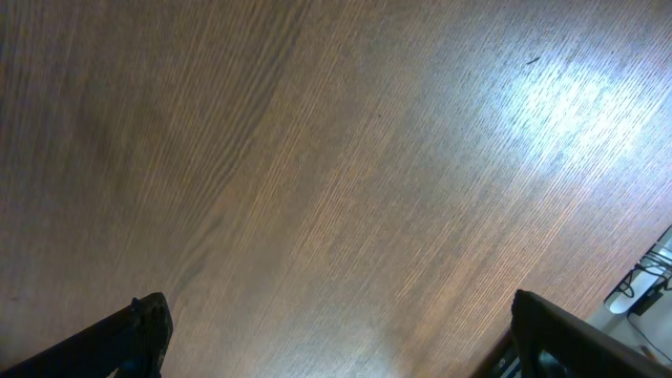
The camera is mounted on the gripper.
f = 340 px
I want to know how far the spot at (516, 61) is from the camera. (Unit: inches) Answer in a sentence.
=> The spot at (516, 61) has a depth from the camera of 10.2 inches.
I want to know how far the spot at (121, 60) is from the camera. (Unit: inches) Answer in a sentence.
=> The spot at (121, 60) has a depth from the camera of 10.0 inches.
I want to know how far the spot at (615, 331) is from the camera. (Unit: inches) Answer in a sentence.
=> The spot at (615, 331) has a depth from the camera of 13.5 inches.
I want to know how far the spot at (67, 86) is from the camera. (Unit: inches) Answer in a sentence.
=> The spot at (67, 86) has a depth from the camera of 10.3 inches.
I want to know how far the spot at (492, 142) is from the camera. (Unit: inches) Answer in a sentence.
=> The spot at (492, 142) has a depth from the camera of 11.1 inches.
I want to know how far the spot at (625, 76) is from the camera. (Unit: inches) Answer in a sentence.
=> The spot at (625, 76) has a depth from the camera of 10.4 inches.
